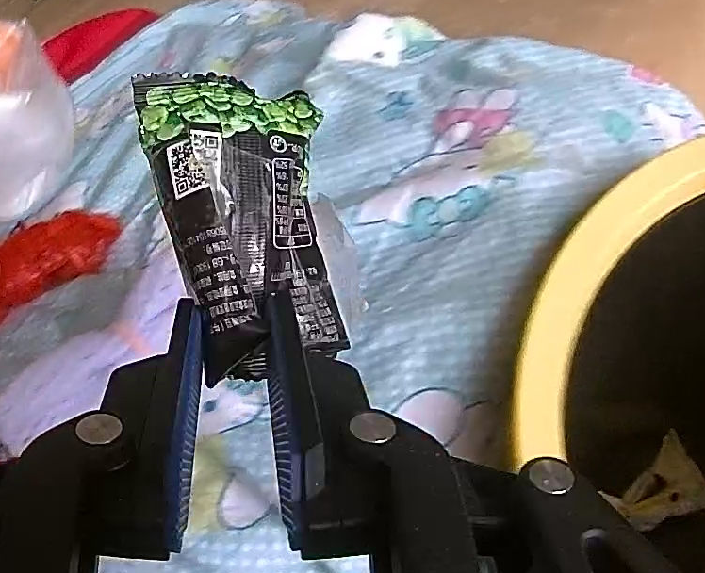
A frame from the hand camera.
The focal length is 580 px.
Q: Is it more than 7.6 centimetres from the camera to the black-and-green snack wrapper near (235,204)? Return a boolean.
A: true
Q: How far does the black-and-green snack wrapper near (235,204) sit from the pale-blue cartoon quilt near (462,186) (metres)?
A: It comes to 0.206 metres.
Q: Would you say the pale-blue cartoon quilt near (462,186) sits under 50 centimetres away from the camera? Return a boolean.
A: true
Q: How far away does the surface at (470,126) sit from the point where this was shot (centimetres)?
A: The depth is 33.0 centimetres.
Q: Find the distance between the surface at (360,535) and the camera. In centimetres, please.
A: I'd estimate 7.3 centimetres.
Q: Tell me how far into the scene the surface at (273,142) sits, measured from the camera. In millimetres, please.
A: It's roughly 125 millimetres from the lens.
